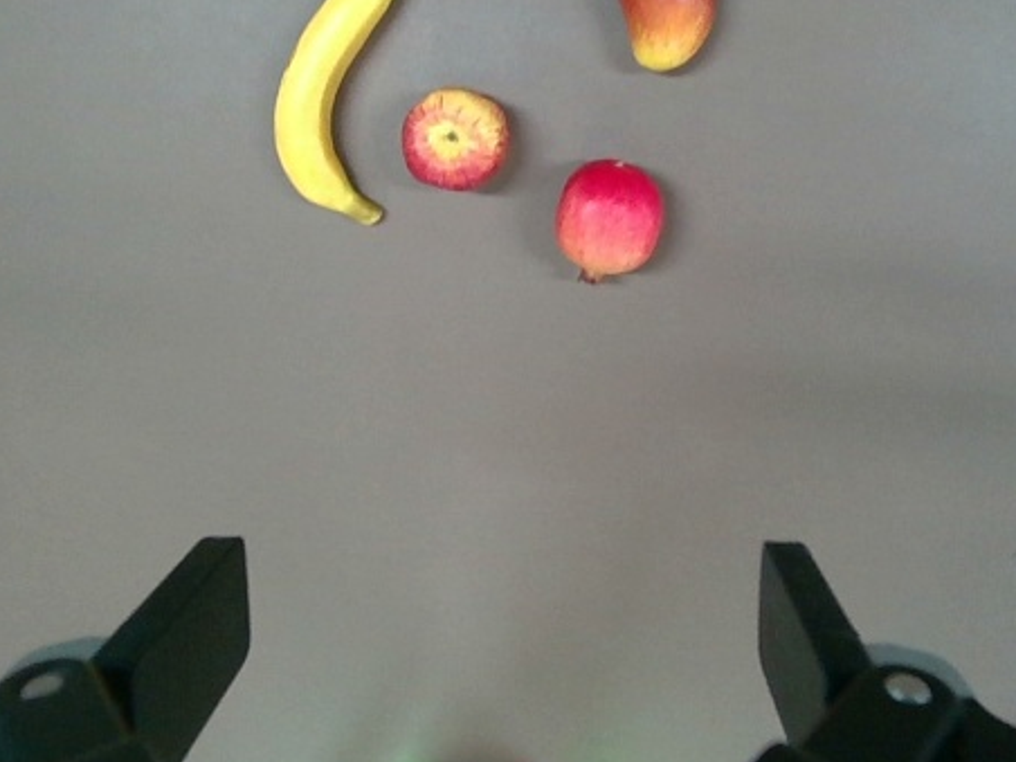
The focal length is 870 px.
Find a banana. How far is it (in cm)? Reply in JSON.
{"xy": [329, 46], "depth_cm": 61.1}
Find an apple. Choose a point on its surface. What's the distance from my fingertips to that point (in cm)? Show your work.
Where the fingertips would meet: at (503, 586), depth ≈ 16.4 cm
Apple: at (457, 129), depth ≈ 58.5 cm
Forward = object depth - fingertip depth = 58.5 - 16.4 = 42.1 cm
Right of the fingertips ≈ -5.7 cm
Down from the fingertips ≈ -14.8 cm
Straight-line distance = √(forward² + right² + down²) = √(42.1² + (-5.7)² + (-14.8)²) = 45.0 cm
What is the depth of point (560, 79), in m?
0.637
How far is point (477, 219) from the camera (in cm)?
65.9
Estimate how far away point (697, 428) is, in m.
0.666
